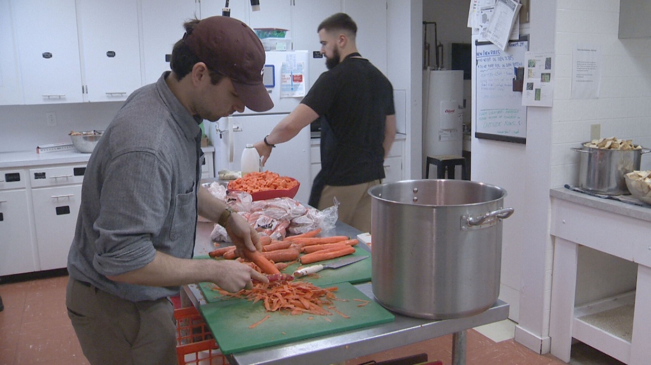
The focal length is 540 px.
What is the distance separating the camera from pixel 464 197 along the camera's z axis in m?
1.48

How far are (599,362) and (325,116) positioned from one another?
191 centimetres

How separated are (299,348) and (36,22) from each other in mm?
3967

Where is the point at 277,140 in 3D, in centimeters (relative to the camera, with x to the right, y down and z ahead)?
(-26, -23, 291)

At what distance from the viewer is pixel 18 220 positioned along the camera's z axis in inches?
157

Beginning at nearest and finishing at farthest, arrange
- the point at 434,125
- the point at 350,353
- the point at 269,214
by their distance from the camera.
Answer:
the point at 350,353 → the point at 269,214 → the point at 434,125

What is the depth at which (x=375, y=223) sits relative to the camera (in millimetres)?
1311

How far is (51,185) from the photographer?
4055 millimetres

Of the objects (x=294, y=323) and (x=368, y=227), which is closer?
(x=294, y=323)

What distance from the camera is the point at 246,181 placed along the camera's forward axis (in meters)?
2.57

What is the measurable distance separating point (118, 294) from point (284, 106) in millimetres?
3473

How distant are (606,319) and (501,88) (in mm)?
1365

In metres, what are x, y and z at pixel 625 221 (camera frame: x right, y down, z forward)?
(1.33, 0.17, 2.39)

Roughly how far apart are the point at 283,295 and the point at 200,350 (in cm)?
24

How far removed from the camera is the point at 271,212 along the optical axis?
2131 mm

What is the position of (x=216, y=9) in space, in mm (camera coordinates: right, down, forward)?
(-960, -1522, 4727)

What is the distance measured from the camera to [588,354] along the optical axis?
113 inches

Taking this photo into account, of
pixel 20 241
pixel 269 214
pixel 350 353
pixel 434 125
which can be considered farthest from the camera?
pixel 434 125

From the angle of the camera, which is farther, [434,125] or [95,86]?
[434,125]

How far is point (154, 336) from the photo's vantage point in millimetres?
1410

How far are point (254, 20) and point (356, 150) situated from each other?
257cm

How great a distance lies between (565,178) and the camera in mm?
2789

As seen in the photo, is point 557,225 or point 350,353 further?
point 557,225
